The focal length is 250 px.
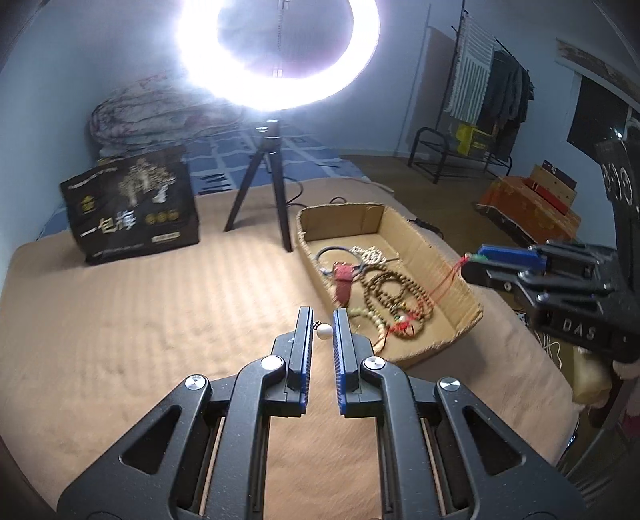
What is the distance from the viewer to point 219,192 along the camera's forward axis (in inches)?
19.49

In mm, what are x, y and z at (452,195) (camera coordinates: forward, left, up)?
(1603, -970, 417)

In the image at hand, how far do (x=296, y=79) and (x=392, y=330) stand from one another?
35.2 cm

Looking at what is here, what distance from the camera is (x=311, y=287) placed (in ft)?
1.11

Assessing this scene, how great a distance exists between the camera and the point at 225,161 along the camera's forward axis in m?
0.69

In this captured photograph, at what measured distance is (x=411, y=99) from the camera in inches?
68.54

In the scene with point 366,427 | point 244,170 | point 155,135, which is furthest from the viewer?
point 155,135

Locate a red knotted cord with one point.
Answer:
[402,326]

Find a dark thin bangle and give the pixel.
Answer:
[340,260]

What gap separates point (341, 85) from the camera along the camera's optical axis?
0.29m

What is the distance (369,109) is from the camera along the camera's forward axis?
5.552 feet

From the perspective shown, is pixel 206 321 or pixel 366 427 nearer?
pixel 366 427

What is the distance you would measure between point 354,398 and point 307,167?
27.30 inches

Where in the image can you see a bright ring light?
[278, 52]

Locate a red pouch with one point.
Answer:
(345, 282)

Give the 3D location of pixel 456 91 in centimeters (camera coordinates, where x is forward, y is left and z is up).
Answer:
(136.1, -102.7, 122.2)

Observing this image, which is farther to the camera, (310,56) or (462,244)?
(462,244)

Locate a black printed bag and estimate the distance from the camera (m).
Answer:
[132,208], 0.298 m

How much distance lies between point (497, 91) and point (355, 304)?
7.710ft

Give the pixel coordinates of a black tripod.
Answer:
(279, 180)

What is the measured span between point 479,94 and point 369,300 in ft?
7.14

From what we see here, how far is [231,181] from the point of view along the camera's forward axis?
0.58m

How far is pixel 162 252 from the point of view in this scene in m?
0.35
